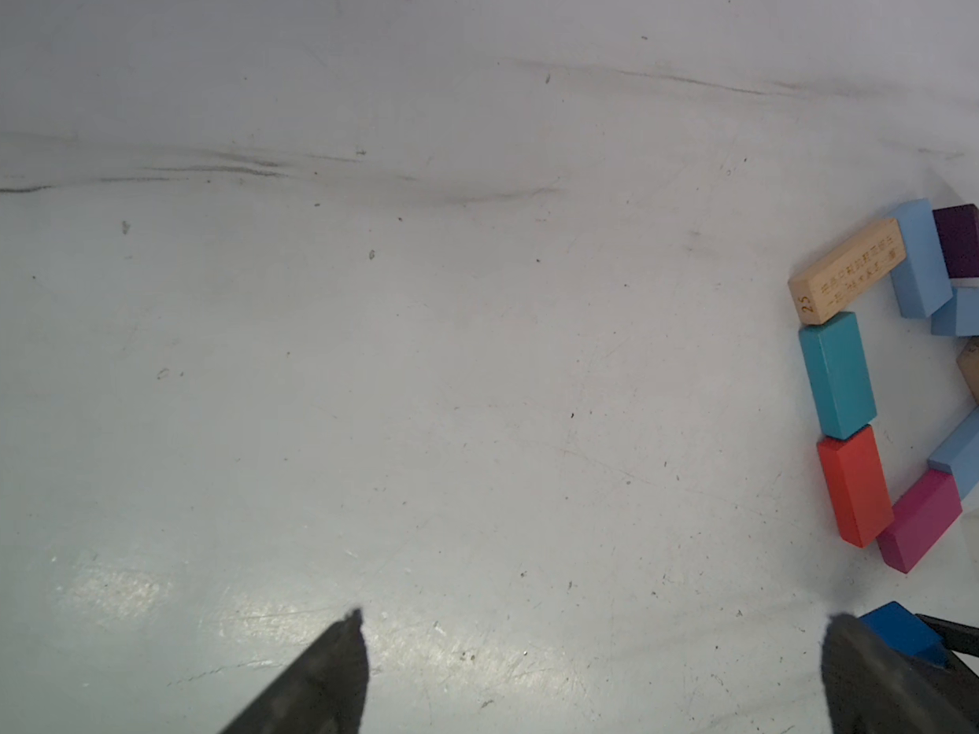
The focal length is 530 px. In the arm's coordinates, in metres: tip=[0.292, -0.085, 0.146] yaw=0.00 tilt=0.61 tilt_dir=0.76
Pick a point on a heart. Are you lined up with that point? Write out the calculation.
Heart: at (839, 371)
Going straight down, the gripper lands at: (423, 451)
Gap right in the image ~ 0.215 m
Gap up in the image ~ 0.020 m
Image right, in the arm's axes = (cos(yaw), sin(yaw)) = (cos(0.00), sin(0.00)) = (1.000, 0.000)
Image up, in the arm's axes = (-sin(yaw), cos(yaw)) = (0.000, 1.000)
Move = gap right * image right + gap up * image up = 0.215 * (1.000, 0.000) + 0.020 * (0.000, 1.000) = (0.215, 0.020) m
New position = tip + move = (0.292, -0.085) + (0.215, 0.020) = (0.507, -0.065) m
Distance to move = sqrt(0.215**2 + 0.020**2) = 0.216 m
Lined up (within 0.02 m)? 0.216 >= 0.02, so no
